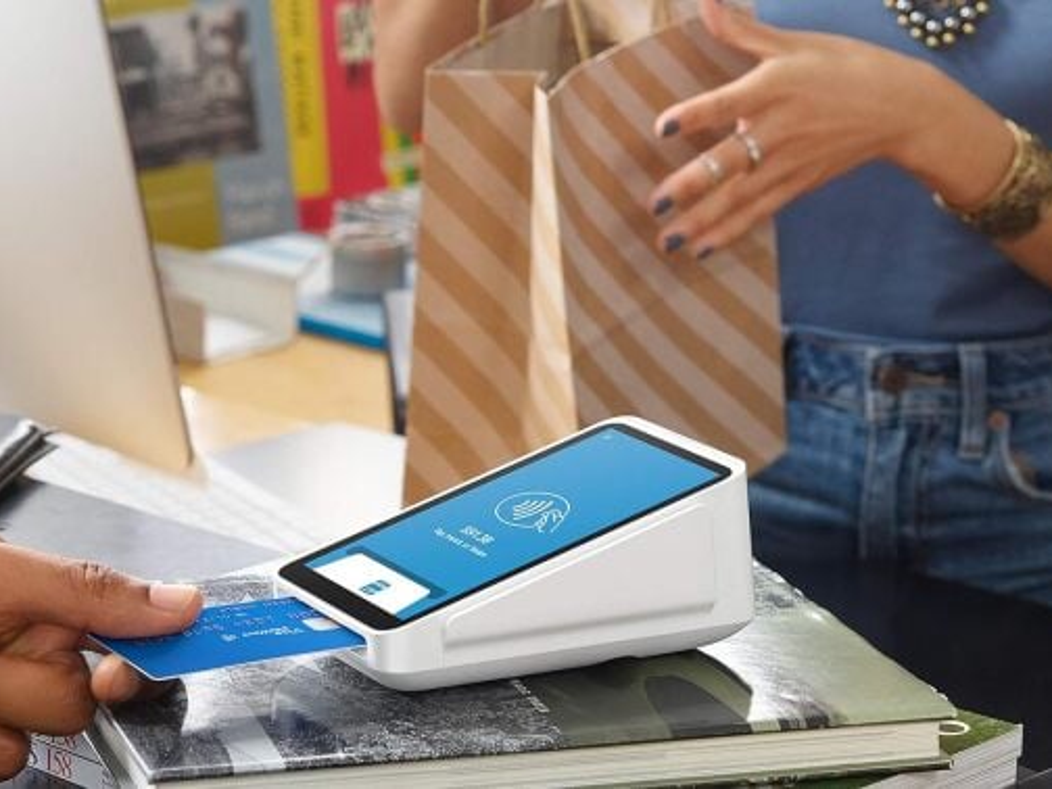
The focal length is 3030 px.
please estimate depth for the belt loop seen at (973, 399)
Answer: 1.43 m
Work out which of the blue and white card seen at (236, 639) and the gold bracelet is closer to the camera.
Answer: the blue and white card
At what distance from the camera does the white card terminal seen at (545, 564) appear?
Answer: 0.96 m
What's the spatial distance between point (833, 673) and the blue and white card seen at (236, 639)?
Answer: 0.19 m
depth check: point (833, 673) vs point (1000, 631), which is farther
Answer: point (1000, 631)
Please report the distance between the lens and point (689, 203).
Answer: 1.31 m
